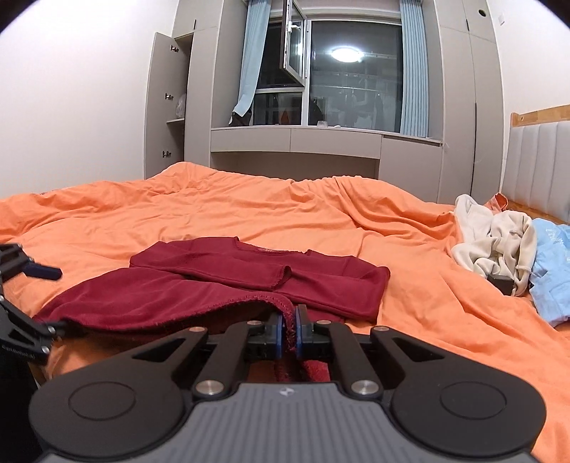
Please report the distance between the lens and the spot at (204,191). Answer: 1.326 metres
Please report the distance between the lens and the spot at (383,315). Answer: 0.393 metres
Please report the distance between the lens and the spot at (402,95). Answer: 2.280 metres
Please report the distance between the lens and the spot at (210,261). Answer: 0.519 metres
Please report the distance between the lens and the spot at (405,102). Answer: 1.947 metres
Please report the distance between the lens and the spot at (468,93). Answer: 1.402 metres
